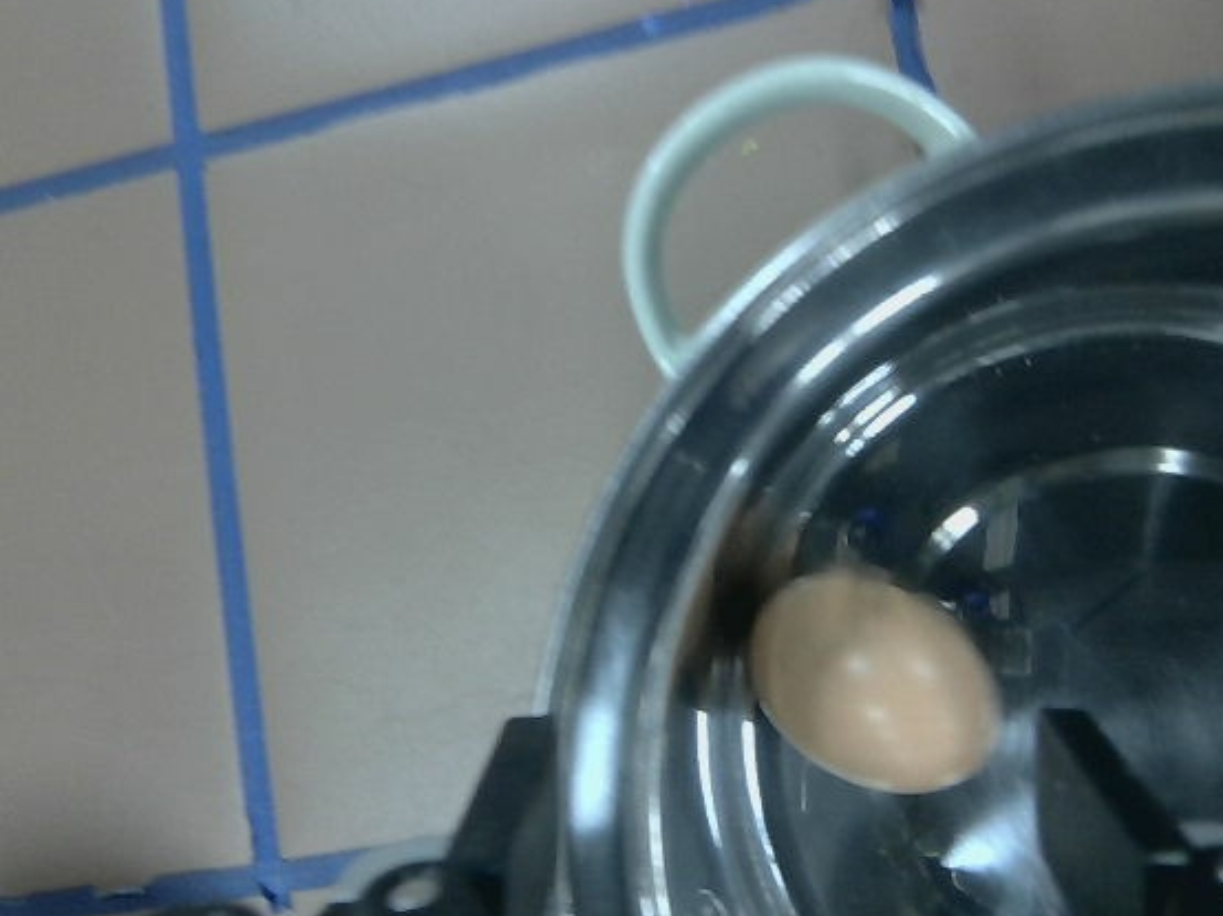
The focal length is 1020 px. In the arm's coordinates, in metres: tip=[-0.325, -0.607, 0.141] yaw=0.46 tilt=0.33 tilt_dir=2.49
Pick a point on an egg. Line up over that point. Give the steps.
Egg: pixel (870, 678)
Going straight down, the gripper lands at: (817, 710)
Offset right in the image: about 0.012 m
Offset up in the image: about 0.006 m
Image right, in the arm's axes = (cos(yaw), sin(yaw)) = (cos(0.46), sin(0.46)) = (0.896, 0.444)
Image up, in the arm's axes = (-sin(yaw), cos(yaw)) = (-0.444, 0.896)
Move = offset right * image right + offset up * image up = 0.012 * (0.896, 0.444) + 0.006 * (-0.444, 0.896) = (0.008, 0.011) m
New position = tip + move = (-0.325, -0.607) + (0.008, 0.011) = (-0.317, -0.596) m
Length of the move = sqrt(0.008^2 + 0.011^2) = 0.014 m
Lined up to begin with (within 0.02 m)? 0.014 < 0.02, so yes
